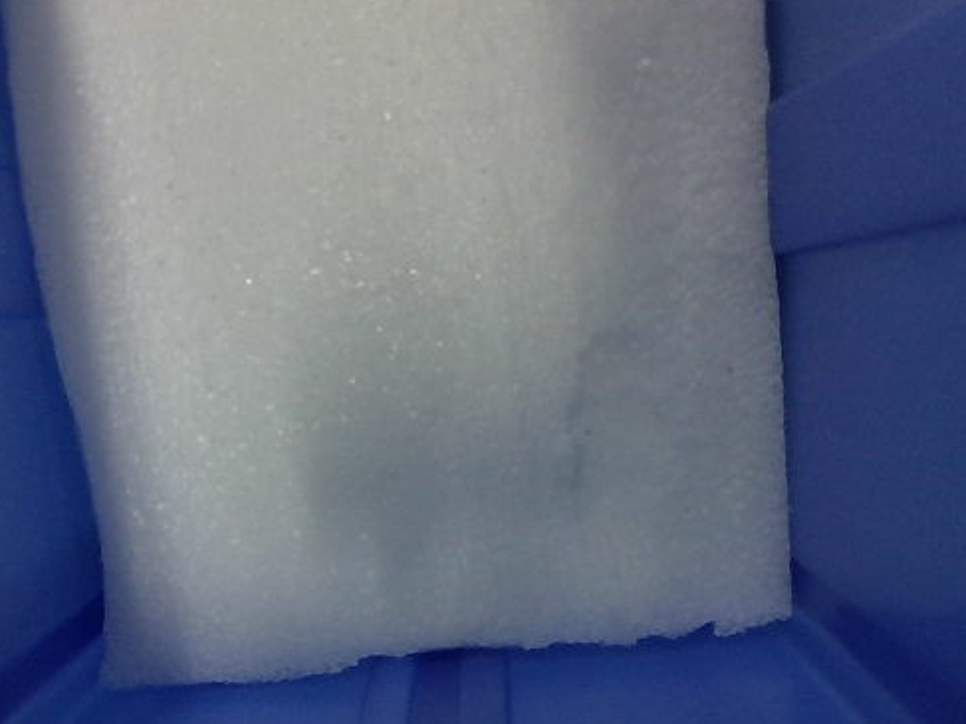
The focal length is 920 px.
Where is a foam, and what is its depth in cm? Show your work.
Pixel: (407, 270)
Edges: (51, 320), (772, 286)
Size in the image = sqrt((772 - 51)^2 + (320 - 286)^2) = 722 px
Real size: about 16.5 cm
Distance from the camera = focal length * real size / size in the image = 920 * 16.5 / 722 = 21.0 cm
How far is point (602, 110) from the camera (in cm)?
20.4
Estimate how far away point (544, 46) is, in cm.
20.2
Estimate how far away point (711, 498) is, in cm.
21.5
